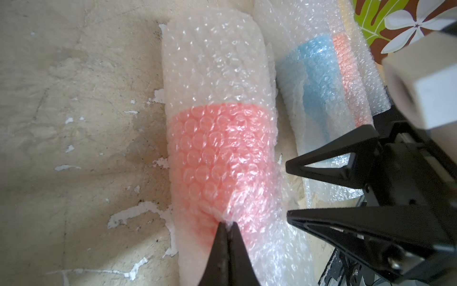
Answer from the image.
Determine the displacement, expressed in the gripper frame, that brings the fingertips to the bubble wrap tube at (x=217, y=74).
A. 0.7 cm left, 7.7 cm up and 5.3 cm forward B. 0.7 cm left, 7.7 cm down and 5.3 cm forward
A.

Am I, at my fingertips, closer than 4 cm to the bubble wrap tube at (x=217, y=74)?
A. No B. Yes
A.

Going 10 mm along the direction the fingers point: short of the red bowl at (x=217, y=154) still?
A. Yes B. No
A.

